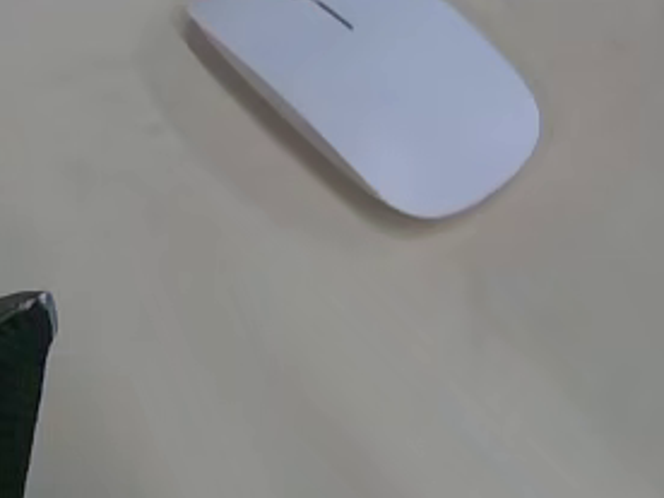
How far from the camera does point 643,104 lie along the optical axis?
0.258 m

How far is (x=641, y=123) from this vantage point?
10.00 inches

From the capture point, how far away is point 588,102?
0.260 m

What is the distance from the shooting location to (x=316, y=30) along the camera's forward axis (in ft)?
0.889

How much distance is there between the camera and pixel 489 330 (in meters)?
0.220

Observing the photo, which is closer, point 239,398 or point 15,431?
point 15,431

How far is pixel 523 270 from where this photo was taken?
9.03 inches

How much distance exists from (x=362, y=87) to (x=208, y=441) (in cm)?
10.6

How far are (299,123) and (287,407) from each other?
3.22 inches

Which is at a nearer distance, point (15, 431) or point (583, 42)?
point (15, 431)

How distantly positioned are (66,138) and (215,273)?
67 mm

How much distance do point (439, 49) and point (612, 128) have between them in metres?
0.051

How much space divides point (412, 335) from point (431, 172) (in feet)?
0.150

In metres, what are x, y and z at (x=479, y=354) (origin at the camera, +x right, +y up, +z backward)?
(0.033, -0.024, -0.217)

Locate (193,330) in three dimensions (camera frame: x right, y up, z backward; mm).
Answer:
(-33, -20, -226)

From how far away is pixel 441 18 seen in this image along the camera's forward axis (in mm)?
268

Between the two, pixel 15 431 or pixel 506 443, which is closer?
pixel 15 431

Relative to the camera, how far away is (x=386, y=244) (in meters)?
0.237

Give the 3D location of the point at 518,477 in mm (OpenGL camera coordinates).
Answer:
(38, -47, -196)

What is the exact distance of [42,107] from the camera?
276 mm
